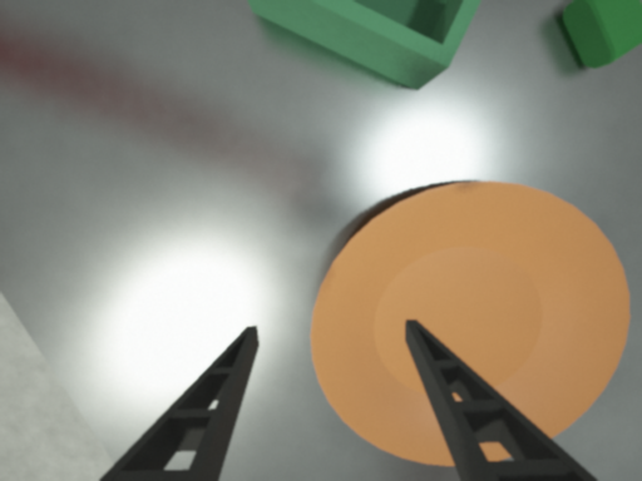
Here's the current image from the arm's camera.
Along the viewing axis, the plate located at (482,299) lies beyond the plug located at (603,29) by 5.7cm.
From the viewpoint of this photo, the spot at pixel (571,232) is 20.6cm away.
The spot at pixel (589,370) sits 23.0cm from the camera.
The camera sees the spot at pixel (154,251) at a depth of 23.2cm.
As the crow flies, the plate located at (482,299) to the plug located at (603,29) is 16.9cm.
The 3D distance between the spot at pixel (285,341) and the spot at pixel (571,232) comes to 20.5cm.
